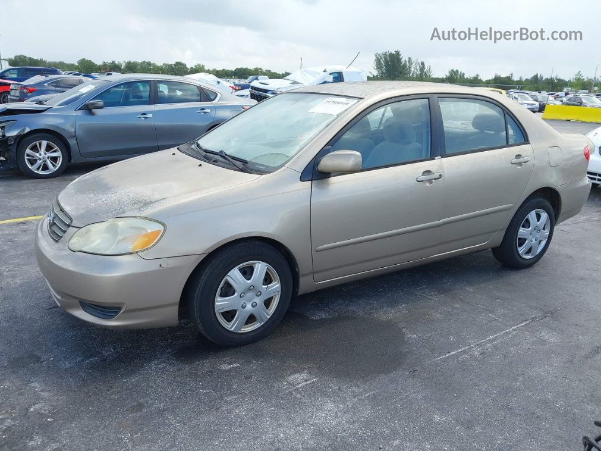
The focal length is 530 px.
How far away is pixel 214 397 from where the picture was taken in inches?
108

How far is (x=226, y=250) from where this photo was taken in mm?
3020

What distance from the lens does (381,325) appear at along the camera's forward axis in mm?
3585

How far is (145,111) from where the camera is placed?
8240mm

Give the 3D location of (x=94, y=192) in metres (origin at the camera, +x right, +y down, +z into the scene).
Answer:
(-1.32, -0.21, 3.39)

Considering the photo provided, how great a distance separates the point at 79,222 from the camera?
9.96 feet

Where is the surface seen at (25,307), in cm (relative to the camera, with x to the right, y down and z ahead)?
(-194, 58, 373)

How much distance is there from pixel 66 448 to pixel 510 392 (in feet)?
7.39

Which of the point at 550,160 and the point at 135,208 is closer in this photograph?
the point at 135,208

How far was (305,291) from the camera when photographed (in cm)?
349

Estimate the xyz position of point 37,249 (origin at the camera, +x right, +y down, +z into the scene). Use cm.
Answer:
(-161, 15, 323)

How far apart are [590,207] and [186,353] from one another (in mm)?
6296

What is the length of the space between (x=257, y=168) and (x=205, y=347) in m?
1.18

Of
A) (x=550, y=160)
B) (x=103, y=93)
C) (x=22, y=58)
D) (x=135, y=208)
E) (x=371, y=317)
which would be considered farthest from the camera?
(x=22, y=58)

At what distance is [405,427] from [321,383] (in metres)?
0.53

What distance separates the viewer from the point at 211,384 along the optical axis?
287cm

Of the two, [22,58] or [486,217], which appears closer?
[486,217]

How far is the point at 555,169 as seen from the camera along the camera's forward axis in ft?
14.8

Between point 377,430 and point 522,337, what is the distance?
4.88 feet

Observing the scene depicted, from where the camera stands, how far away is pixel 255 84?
21.6m

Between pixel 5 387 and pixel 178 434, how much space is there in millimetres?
1043

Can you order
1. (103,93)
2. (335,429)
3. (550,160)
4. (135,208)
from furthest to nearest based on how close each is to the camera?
(103,93) → (550,160) → (135,208) → (335,429)
